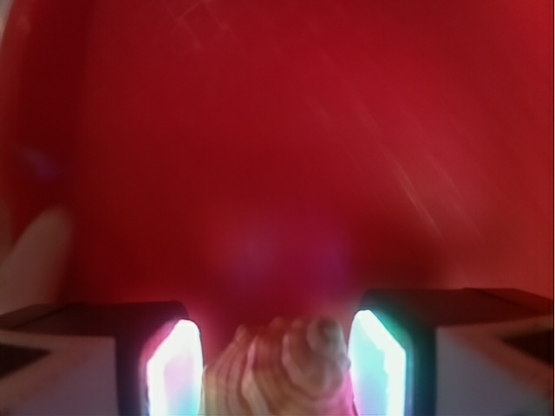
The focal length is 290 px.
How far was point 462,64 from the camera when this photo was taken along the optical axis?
0.077 metres

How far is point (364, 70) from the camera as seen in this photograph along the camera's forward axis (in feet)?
0.261

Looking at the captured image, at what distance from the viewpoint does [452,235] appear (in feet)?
0.281

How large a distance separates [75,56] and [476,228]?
0.136 m

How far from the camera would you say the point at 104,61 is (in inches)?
3.30

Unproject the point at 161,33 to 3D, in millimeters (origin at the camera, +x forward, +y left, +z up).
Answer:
(81, 30, 53)

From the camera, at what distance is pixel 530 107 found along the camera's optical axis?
78 millimetres

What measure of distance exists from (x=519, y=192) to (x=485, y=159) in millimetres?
16

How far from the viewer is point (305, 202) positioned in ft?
0.285

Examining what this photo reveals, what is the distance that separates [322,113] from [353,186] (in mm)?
23

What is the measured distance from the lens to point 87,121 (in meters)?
0.087

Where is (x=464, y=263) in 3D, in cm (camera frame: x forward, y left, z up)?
(8.7, -6.3, -1.6)

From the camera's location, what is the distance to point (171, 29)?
0.266ft

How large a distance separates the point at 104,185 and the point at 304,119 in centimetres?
6.6

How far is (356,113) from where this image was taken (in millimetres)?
82

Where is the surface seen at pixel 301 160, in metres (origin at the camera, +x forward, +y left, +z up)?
(0.085, -0.011, 0.015)

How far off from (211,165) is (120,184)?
1.17 inches

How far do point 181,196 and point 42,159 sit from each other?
0.048 metres
